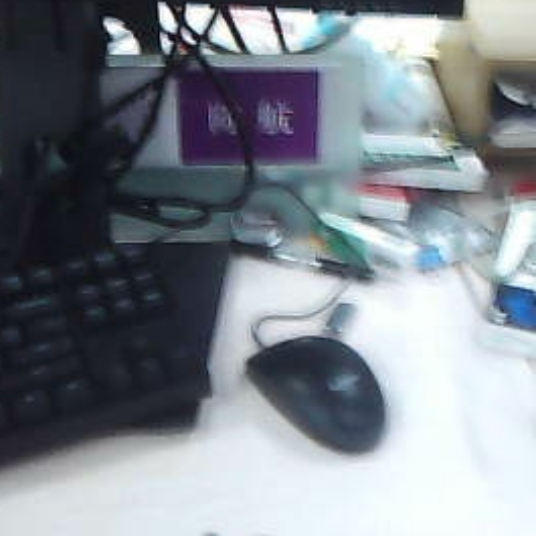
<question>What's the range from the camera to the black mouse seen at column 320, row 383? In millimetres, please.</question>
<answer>567</answer>
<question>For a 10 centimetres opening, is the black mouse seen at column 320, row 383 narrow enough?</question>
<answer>Yes.</answer>
